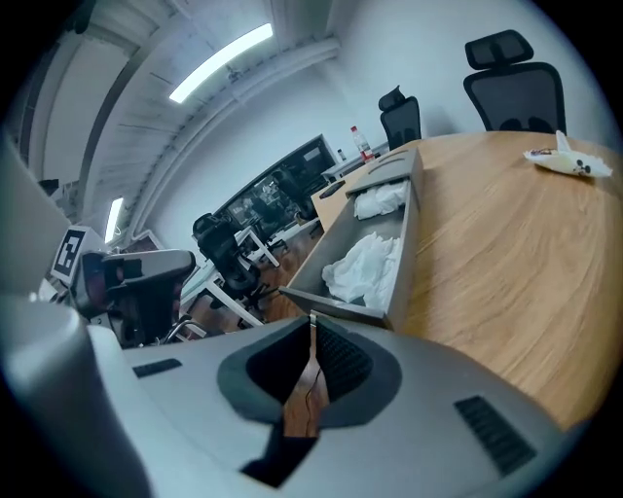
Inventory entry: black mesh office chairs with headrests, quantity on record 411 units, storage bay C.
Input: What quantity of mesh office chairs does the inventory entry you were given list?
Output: 411 units
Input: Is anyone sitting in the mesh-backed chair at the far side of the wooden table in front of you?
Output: No, that chair is empty.
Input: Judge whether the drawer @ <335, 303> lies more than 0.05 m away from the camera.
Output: Yes.
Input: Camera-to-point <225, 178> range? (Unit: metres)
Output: Around 2.49 m.
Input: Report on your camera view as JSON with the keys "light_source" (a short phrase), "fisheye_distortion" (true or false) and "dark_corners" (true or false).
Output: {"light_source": "bright ceiling strip lights", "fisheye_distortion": true, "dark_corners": true}
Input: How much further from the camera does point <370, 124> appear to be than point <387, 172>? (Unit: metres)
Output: Around 1.75 m.
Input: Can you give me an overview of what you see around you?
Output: I'm looking across a wood-topped table in an office or lab-like room with white walls and strip lights on the ceiling. A grey open container with crumpled white material inside is on the table, and a whitish toy-like item lies further along it. Black mesh chairs stand behind the table, with more furniture and a large dark screen or panel in the background.
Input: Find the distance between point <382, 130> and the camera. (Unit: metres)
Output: Around 1.87 m.
